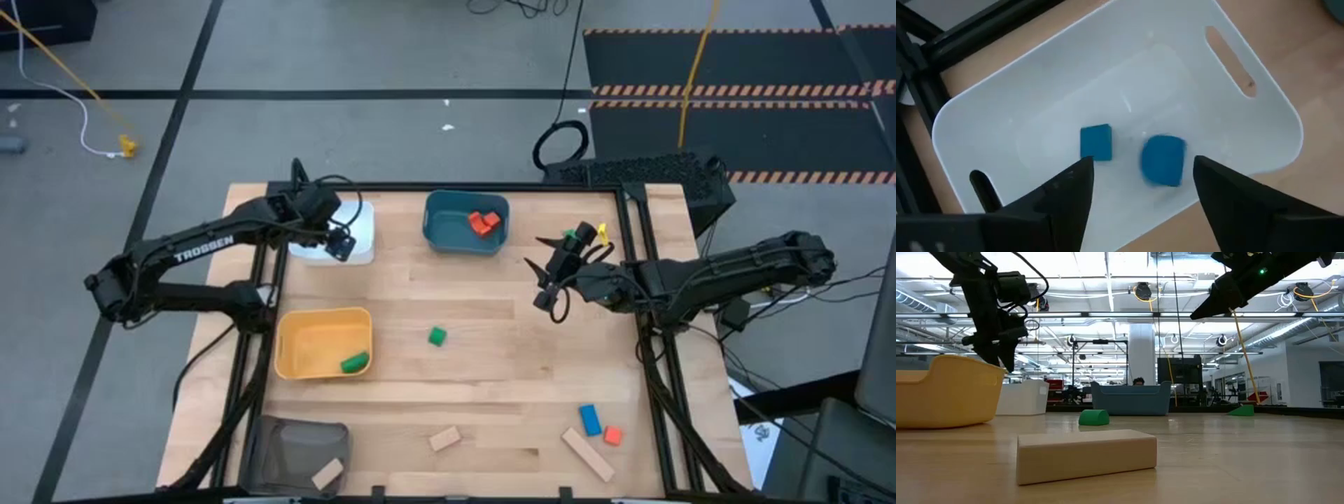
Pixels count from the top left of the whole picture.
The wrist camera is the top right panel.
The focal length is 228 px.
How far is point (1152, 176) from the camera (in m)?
0.20
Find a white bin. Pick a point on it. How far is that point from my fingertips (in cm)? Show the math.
Where the fingertips would meet: at (1143, 167), depth ~ 11.0 cm
White bin: at (1246, 126), depth ~ 19.3 cm
Forward = object depth - fingertip depth = 19.3 - 11.0 = 8.3 cm
Right of the fingertips ~ 9.7 cm
Down from the fingertips ~ -2.1 cm
Straight-line distance = sqrt(forward**2 + right**2 + down**2) = sqrt(8.3**2 + 9.7**2 + (-2.1)**2) = 12.9 cm
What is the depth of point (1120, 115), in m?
0.21
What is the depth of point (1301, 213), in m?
0.06
